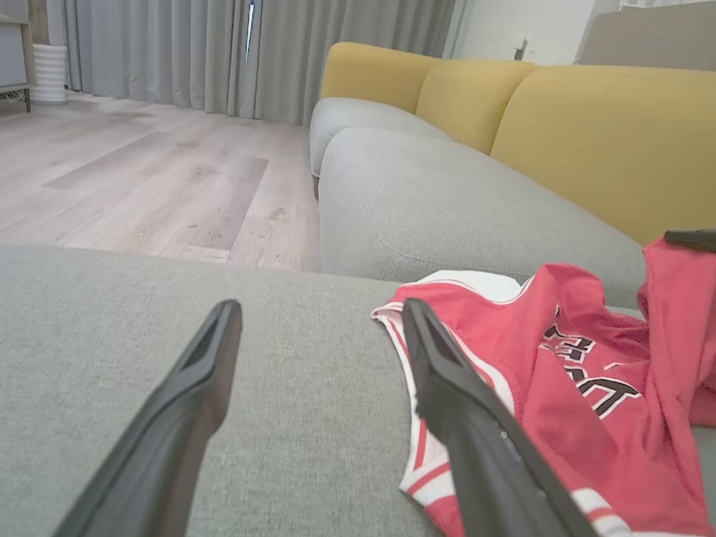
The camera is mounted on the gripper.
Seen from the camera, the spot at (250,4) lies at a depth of 307.3 cm.
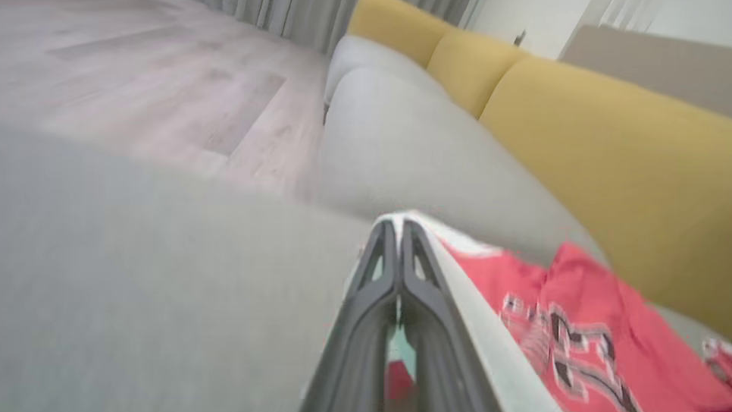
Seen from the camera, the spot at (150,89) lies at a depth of 136.1 cm.
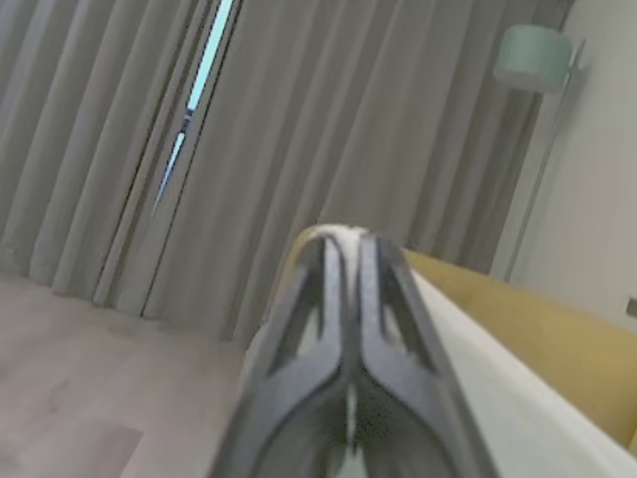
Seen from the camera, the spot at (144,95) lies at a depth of 333.0 cm.
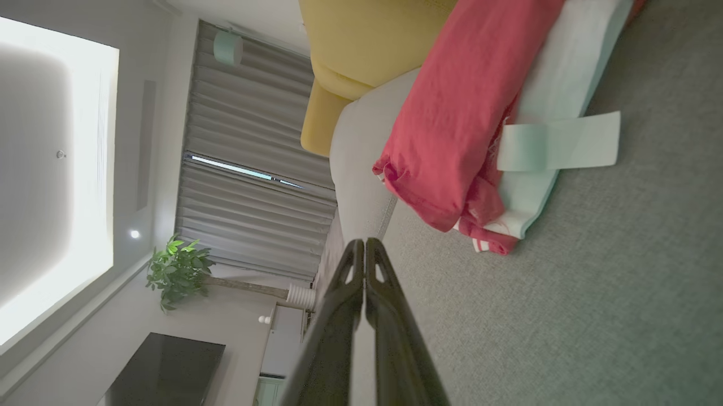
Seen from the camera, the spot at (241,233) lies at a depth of 390.5 cm.
